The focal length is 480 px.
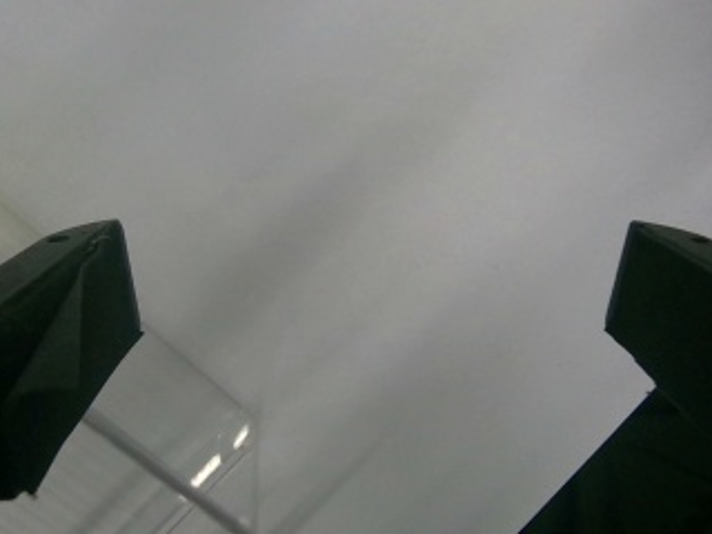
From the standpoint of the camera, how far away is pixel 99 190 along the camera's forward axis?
17.1 cm

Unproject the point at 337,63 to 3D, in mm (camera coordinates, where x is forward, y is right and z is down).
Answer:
(180, -7, -76)

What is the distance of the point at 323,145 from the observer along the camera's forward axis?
18.4 cm

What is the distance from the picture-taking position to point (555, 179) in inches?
7.96

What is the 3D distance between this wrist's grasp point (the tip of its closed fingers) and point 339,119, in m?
0.092

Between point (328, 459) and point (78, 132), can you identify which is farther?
point (328, 459)

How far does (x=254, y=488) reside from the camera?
0.195 meters

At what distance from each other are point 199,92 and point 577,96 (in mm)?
150

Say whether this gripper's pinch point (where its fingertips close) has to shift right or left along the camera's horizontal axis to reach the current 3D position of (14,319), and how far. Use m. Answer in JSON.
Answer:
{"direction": "left", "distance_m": 0.046}

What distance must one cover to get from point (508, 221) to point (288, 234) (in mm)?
91

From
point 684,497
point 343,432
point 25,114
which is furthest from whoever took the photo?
point 684,497

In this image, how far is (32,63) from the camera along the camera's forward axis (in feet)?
0.531

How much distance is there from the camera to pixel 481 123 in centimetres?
19.4

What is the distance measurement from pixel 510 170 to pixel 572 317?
0.071m

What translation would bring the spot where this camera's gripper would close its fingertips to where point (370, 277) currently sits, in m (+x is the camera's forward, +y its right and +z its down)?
(0.086, 0.002, 0.009)

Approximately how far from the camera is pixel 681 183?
21.3 cm

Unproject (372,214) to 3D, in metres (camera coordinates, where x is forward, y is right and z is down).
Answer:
(0.190, 0.007, -0.021)

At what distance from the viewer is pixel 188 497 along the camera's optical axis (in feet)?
0.624

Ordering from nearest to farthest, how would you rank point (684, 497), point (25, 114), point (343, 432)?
point (25, 114) < point (343, 432) < point (684, 497)

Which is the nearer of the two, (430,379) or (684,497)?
(430,379)

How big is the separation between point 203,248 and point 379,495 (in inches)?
5.00

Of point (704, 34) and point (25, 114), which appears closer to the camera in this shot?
point (25, 114)

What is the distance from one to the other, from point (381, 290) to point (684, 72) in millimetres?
161

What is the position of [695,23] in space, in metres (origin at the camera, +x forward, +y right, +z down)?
(0.205, 0.144, -0.104)

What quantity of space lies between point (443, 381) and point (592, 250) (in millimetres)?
86

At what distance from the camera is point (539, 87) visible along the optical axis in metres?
0.196

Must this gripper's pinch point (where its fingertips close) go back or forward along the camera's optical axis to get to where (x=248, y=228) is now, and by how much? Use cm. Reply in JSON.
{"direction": "forward", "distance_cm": 7.4}
